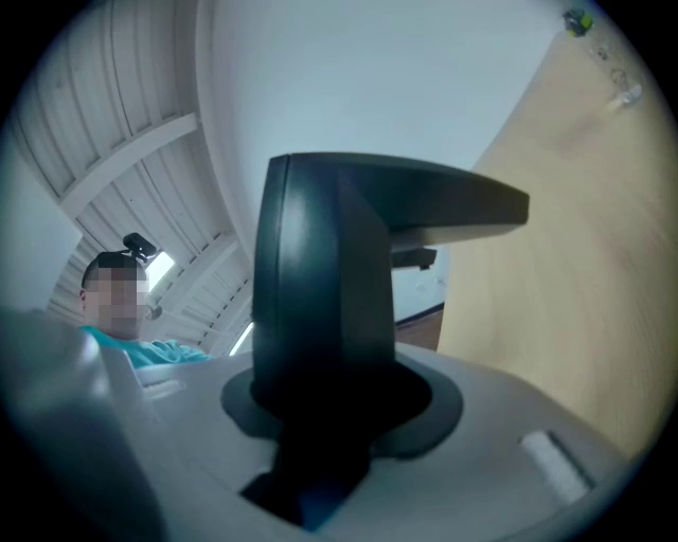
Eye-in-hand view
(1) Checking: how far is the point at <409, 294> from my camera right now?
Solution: 141 centimeters
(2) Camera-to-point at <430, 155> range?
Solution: 57 centimeters
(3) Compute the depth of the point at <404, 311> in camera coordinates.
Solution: 168 centimeters
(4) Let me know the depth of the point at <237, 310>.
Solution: 285 centimeters
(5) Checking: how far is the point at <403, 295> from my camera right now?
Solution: 147 centimeters
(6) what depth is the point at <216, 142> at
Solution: 91 centimeters
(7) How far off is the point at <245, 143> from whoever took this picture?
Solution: 88 centimeters
